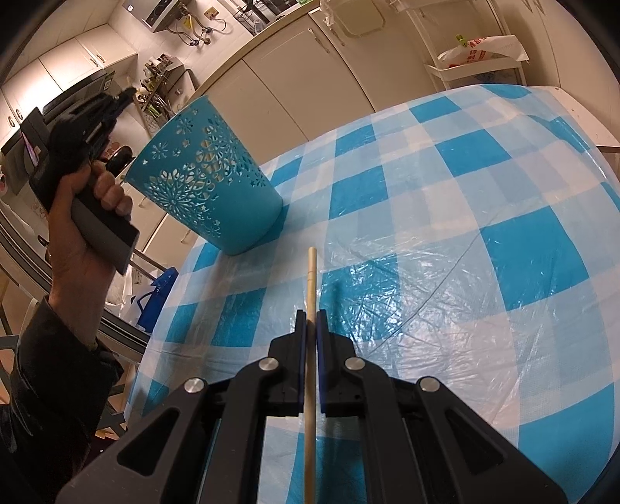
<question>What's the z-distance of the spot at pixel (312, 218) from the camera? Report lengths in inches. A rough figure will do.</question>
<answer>9 inches.</answer>
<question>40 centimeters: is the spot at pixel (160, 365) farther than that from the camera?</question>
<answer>No.</answer>
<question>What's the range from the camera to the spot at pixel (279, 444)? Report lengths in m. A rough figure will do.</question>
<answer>0.11 meters.</answer>
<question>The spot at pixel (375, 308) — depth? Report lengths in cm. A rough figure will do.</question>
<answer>13 centimeters.</answer>
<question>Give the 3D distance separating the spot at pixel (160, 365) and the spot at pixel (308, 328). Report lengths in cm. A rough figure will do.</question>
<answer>24 centimeters.</answer>
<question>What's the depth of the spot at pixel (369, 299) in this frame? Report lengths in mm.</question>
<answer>140 millimeters.</answer>
